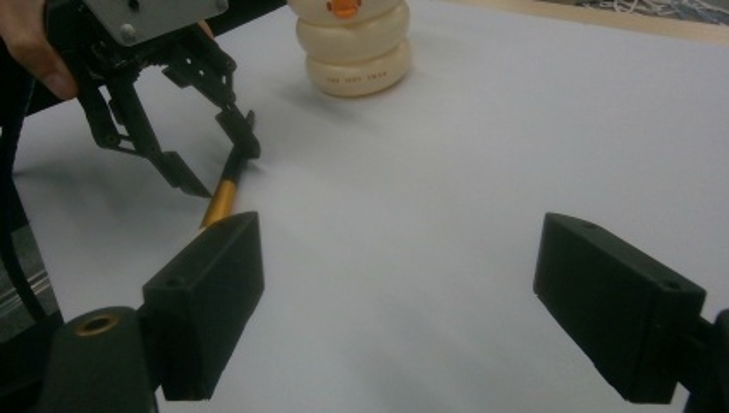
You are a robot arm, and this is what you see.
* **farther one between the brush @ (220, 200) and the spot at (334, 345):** the brush @ (220, 200)
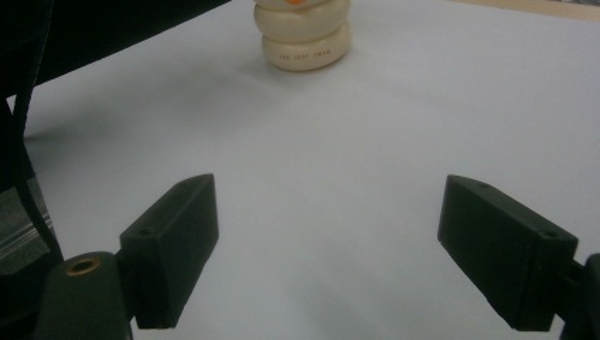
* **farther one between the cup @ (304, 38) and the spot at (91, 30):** the spot at (91, 30)
